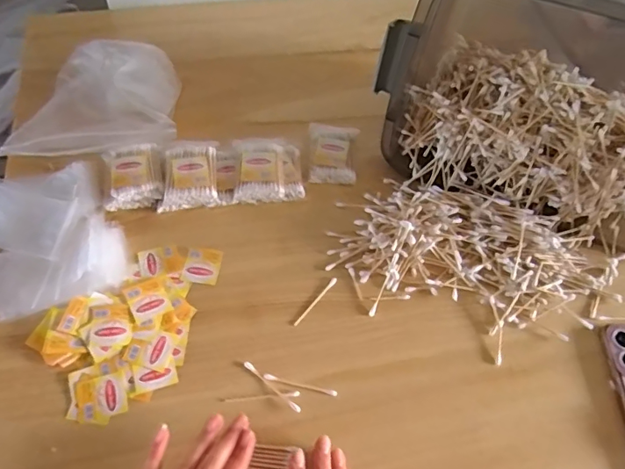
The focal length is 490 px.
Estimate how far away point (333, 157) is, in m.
0.612
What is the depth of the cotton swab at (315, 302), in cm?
52.5
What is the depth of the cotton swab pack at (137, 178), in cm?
57.5
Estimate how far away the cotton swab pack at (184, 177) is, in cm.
58.1
